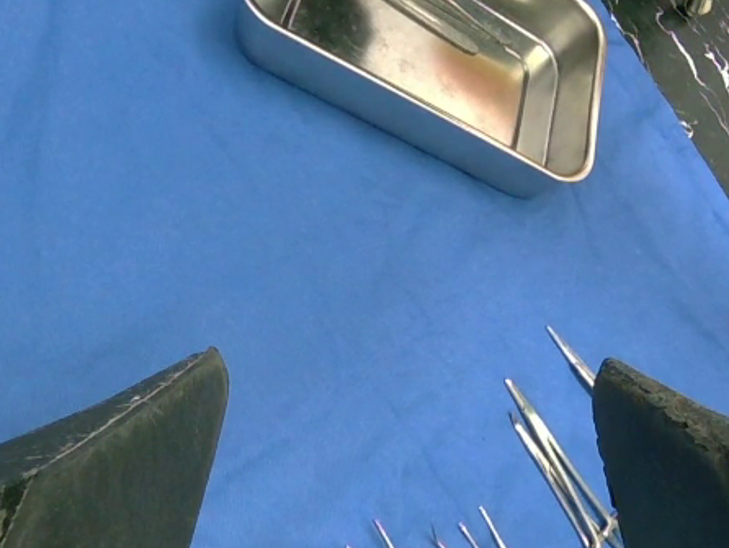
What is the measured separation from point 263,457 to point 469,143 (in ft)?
0.697

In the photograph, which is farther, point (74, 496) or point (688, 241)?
point (688, 241)

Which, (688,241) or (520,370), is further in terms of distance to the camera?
(688,241)

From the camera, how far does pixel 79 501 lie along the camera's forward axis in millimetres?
88

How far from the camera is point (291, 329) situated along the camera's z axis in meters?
0.337

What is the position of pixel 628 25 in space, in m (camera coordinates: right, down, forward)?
(0.232, -0.218, 0.550)

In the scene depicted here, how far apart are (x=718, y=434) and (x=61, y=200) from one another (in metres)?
0.298

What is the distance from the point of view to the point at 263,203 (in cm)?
35.3

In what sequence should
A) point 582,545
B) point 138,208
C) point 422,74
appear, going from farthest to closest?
point 422,74, point 582,545, point 138,208

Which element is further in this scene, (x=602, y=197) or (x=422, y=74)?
(x=602, y=197)

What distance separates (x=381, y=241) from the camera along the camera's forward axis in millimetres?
376

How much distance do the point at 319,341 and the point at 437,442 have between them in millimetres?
87

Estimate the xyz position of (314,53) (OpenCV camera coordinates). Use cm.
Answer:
(-2.6, -11.7, 34.6)

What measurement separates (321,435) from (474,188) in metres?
0.189

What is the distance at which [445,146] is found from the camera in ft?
1.287

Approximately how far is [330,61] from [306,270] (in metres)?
0.113

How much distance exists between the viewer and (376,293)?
364mm

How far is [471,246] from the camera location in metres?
0.402

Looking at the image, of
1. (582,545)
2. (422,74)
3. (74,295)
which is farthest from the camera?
(422,74)

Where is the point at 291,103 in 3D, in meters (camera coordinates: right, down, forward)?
(-0.042, -0.098, 0.378)

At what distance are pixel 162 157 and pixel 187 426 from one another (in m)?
0.237

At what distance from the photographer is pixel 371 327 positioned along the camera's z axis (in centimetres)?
35.6

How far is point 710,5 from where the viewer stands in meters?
0.591
